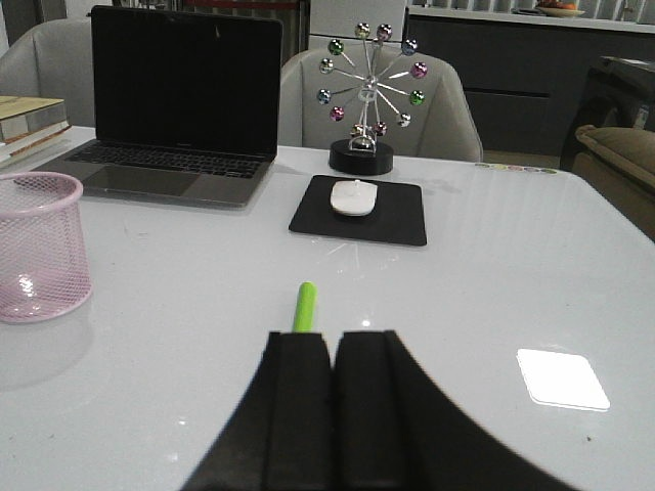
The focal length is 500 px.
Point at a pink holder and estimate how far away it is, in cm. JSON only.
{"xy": [44, 266], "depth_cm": 39.9}
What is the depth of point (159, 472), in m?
0.294
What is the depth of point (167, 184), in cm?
67.6
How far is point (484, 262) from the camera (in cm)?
55.6
